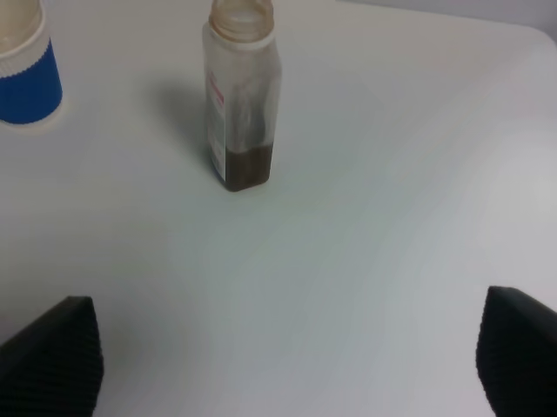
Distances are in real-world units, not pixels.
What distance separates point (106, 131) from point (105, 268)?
0.13m

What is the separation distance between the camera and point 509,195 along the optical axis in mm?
456

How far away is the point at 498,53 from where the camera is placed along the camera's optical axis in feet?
1.82

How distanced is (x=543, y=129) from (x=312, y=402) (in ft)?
1.12

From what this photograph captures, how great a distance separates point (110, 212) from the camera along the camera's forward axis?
404 mm

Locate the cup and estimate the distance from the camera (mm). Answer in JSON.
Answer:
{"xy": [23, 82], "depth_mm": 397}

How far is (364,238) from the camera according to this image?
1.367ft

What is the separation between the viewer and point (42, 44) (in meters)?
0.39

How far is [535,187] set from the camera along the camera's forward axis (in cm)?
46.4

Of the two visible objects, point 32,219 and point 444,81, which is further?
point 444,81

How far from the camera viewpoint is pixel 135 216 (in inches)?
15.90

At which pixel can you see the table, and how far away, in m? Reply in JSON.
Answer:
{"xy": [391, 191], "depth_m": 0.445}

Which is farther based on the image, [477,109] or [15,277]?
[477,109]

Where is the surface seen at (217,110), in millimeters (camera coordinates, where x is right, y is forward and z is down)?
(-43, 365, -68)

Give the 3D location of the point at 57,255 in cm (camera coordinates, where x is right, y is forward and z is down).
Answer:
(-15.8, 38.0, 3.3)

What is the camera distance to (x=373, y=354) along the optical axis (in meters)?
0.37

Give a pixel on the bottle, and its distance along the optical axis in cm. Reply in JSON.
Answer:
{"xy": [242, 105], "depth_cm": 34.2}

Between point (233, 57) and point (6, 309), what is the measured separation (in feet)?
0.73

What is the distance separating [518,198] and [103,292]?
343 millimetres
